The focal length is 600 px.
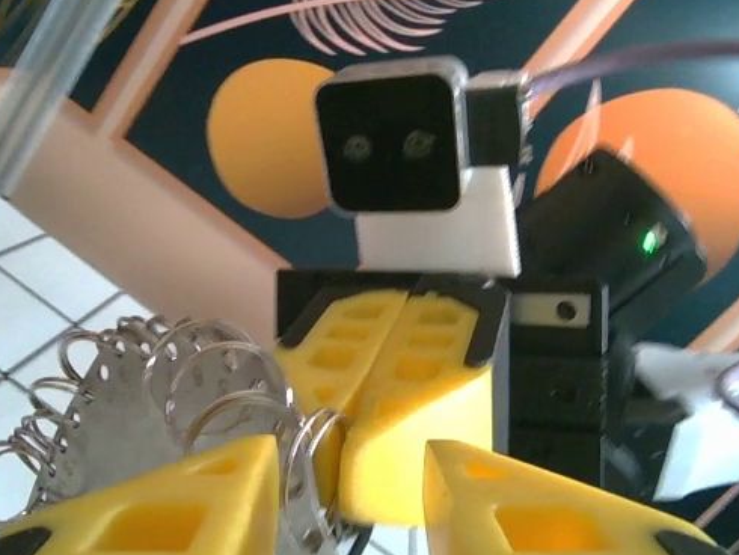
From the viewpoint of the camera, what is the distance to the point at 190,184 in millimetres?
679

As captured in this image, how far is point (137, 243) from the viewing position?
702 millimetres

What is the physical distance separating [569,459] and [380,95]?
0.379 ft

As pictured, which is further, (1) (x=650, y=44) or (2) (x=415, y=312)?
(1) (x=650, y=44)

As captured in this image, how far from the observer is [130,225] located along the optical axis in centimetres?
69.6

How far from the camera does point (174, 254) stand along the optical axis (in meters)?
0.70

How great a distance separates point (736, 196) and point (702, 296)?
115 mm

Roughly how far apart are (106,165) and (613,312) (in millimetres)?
609

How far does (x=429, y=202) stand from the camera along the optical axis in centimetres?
17.9

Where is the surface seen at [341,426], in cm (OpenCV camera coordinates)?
(-0.5, 2.8, 11.3)

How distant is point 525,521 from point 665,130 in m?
0.65

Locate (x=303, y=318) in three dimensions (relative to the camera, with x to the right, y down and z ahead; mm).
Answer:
(-17, 11, 156)

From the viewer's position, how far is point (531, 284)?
185mm

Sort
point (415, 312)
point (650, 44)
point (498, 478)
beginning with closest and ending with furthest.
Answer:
point (498, 478) → point (415, 312) → point (650, 44)

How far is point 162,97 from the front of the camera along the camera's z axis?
64.8cm

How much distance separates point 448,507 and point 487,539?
0.01 meters

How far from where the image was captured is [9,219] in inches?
23.44

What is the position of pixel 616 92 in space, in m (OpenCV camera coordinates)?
(0.254, -0.191, 0.616)

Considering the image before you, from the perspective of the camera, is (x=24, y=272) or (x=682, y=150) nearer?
(x=24, y=272)

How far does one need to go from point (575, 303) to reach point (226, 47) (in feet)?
1.83

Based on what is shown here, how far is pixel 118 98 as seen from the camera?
0.65 m

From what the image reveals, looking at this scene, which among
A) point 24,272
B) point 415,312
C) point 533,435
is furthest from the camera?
point 24,272

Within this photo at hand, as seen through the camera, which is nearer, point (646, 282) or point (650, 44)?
point (646, 282)
